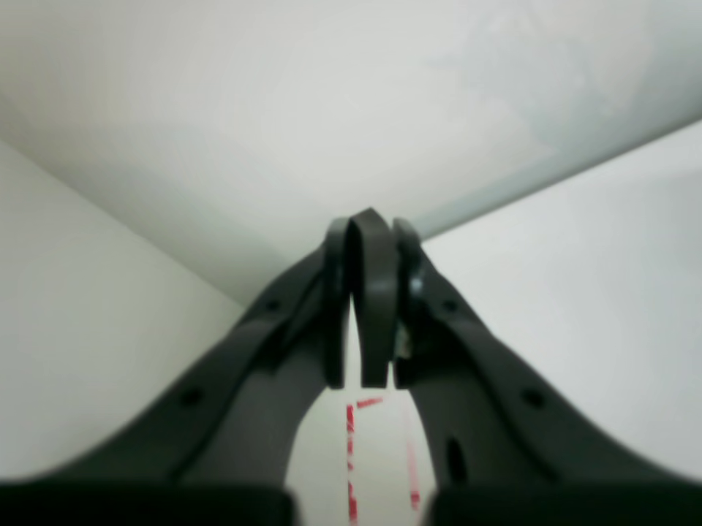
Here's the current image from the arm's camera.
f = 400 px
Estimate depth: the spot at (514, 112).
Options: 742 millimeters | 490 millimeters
490 millimeters
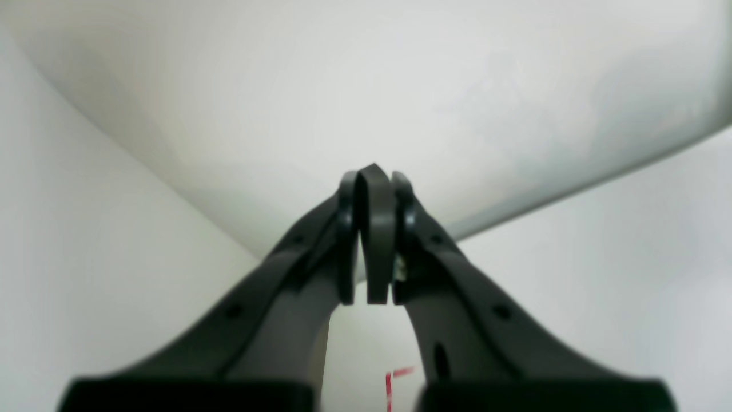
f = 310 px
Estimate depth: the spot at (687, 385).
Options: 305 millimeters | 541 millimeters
305 millimeters
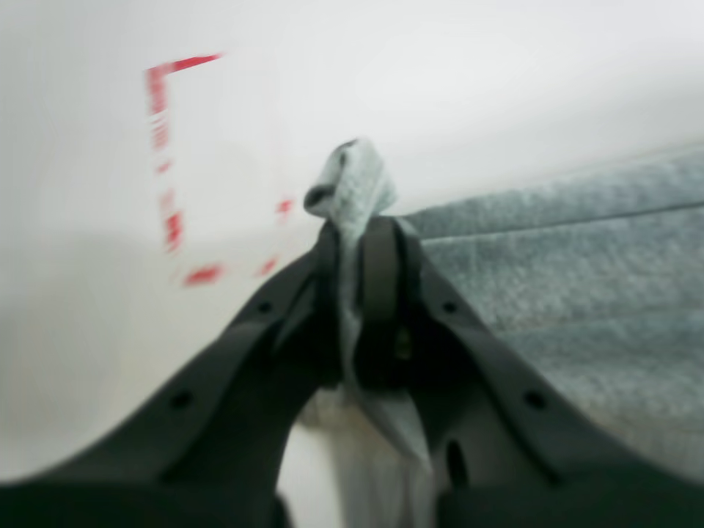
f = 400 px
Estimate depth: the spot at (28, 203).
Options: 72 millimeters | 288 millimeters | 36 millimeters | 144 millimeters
288 millimeters
